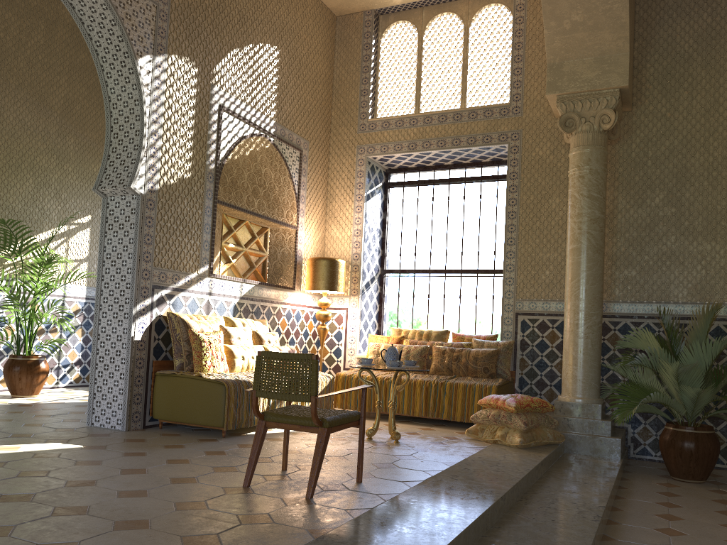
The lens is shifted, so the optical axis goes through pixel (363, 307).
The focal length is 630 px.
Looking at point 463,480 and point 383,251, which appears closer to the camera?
point 463,480

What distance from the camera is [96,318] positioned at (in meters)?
8.44

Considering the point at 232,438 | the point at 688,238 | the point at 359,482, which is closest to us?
the point at 359,482

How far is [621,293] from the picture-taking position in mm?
10333

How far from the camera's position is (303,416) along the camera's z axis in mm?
5607

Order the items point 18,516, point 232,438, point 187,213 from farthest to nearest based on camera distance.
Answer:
point 187,213, point 232,438, point 18,516

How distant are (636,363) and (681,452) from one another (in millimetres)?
1293

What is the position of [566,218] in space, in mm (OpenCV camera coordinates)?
(3489, -1534, 10784)

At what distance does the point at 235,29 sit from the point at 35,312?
6237 millimetres

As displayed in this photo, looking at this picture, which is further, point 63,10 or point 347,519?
point 63,10

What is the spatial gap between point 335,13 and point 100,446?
32.3 feet

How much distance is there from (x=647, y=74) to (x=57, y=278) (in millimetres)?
11129

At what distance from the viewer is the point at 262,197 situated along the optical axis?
1077cm

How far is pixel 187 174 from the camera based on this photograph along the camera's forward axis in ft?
29.8

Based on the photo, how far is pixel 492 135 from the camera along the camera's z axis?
1144cm

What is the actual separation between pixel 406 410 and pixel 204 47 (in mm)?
6442

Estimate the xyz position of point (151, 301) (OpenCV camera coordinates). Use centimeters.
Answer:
(-287, -9, 851)

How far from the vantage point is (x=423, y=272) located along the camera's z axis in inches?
506

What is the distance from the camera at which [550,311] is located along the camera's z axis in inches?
425

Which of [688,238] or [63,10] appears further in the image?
[63,10]

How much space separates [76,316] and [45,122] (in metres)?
4.02

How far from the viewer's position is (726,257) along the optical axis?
9718mm

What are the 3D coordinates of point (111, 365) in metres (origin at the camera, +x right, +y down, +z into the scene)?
(-3.34, 0.76, 8.31)
